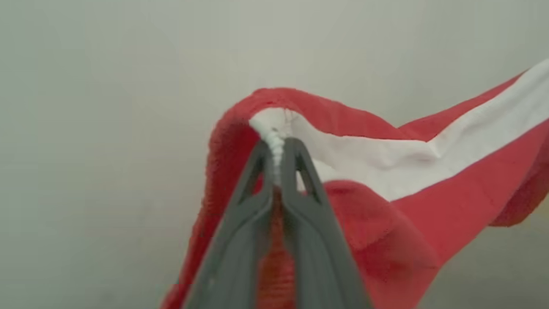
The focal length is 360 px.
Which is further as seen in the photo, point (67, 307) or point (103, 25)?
point (67, 307)

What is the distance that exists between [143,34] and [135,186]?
12.4cm

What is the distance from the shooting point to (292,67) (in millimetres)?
347

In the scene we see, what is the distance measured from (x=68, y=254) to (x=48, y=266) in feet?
0.050

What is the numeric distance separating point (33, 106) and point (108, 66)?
0.168 feet

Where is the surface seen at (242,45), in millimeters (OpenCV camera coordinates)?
(-26, -92, 298)

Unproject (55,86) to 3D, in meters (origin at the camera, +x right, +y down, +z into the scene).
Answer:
(-0.138, -0.043, 0.223)

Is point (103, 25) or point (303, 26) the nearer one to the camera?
point (103, 25)

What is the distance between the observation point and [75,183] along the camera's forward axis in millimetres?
263

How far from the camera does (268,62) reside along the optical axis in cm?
32.3

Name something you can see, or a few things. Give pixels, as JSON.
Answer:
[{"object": "red-and-white garment", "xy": [427, 207]}]

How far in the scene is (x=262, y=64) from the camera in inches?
12.58

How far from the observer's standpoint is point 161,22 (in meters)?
0.246

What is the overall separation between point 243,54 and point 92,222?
18.0cm

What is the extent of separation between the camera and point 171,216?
0.337m

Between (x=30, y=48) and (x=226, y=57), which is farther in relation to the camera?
(x=226, y=57)

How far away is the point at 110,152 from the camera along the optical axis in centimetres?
26.9

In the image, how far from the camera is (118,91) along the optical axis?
0.251 meters
